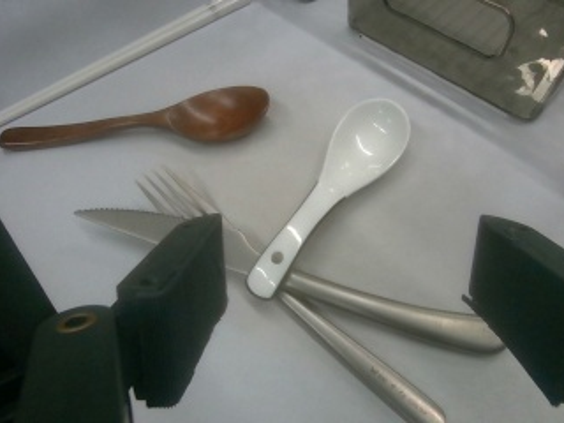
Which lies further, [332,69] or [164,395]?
[332,69]

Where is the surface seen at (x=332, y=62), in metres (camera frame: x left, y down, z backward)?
(-0.036, -0.106, -0.271)

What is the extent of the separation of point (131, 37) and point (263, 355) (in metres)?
0.265

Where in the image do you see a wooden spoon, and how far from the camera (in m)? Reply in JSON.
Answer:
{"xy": [178, 120], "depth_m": 0.244}

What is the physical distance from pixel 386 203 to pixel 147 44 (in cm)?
22.4

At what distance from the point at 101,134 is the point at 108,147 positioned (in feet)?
0.040

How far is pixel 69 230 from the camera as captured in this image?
0.235 m

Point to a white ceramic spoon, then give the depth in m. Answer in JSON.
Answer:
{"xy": [337, 177], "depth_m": 0.210}

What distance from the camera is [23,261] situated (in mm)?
251

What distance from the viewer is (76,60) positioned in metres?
0.306

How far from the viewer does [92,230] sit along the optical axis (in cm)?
23.3

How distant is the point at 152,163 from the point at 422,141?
0.170 meters

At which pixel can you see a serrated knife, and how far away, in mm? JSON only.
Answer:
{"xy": [117, 219], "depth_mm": 214}

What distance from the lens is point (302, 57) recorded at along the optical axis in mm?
277

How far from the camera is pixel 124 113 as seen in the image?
0.273 metres

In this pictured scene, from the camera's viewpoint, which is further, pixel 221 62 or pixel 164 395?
pixel 221 62

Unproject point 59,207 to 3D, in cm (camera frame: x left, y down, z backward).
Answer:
(13.5, -0.3, -24.4)

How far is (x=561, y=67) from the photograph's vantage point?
18.8 centimetres

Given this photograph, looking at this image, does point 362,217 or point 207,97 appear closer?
point 362,217

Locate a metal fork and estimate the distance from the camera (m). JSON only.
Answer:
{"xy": [173, 192], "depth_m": 0.236}

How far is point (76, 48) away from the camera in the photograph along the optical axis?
312 mm
